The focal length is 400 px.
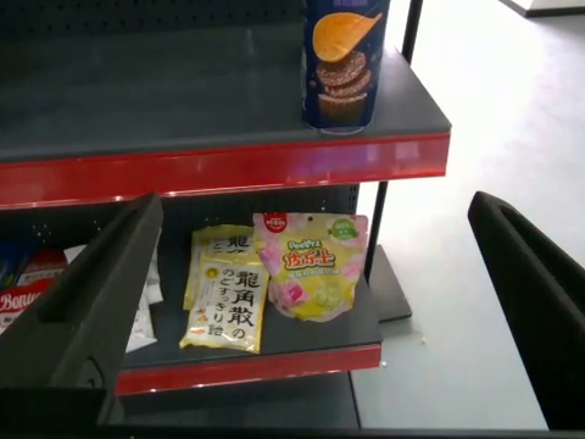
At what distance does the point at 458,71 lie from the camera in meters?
2.456

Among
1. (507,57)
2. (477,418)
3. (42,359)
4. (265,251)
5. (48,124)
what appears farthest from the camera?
(507,57)

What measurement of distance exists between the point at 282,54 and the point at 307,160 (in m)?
0.203

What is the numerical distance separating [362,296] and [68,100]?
0.567 m

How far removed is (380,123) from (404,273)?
45.38 inches

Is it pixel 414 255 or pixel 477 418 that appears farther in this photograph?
pixel 414 255

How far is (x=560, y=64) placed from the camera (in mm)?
2586

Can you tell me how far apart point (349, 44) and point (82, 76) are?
1.090 feet

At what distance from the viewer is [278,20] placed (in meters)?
0.577

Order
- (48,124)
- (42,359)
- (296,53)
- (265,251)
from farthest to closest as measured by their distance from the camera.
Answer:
1. (265,251)
2. (296,53)
3. (48,124)
4. (42,359)

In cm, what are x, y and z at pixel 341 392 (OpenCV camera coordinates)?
(12.7, 44.1, 103.4)

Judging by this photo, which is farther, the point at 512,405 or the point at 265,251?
the point at 512,405

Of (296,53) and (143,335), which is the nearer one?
(296,53)

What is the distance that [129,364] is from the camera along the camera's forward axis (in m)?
0.653

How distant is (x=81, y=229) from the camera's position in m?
0.828

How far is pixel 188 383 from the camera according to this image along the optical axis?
68.1 cm

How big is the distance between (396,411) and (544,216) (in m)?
1.075

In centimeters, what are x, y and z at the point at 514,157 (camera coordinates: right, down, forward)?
(105.1, -29.0, 192.7)

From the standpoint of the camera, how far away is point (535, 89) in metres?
2.365

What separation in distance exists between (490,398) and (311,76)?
116.2cm

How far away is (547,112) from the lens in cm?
219.9

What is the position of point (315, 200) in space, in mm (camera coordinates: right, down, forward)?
(47, -37, 816)

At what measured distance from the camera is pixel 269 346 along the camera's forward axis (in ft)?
2.231
